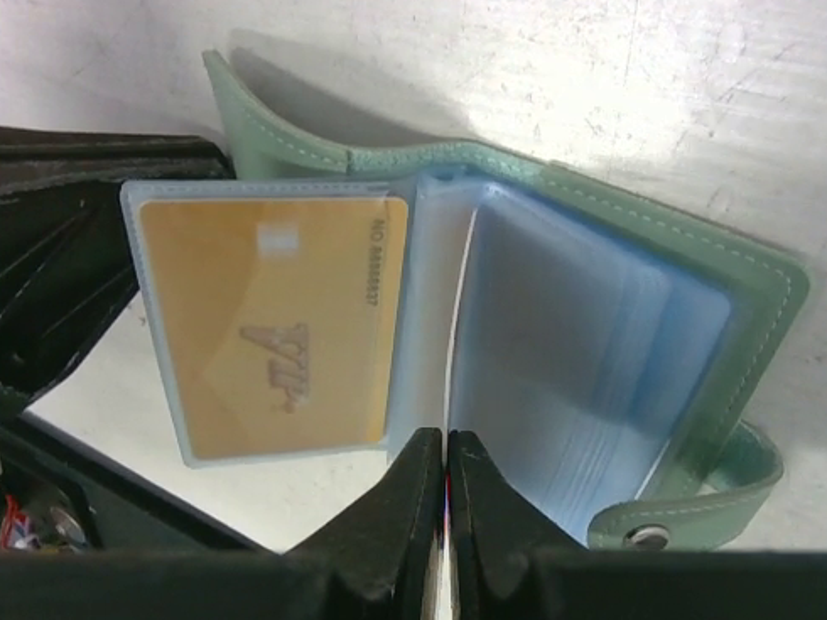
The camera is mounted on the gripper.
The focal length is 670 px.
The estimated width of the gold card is 5.5 cm.
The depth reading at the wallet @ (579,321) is 15.2 cm.
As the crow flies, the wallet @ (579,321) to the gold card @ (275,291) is 7.1 cm.
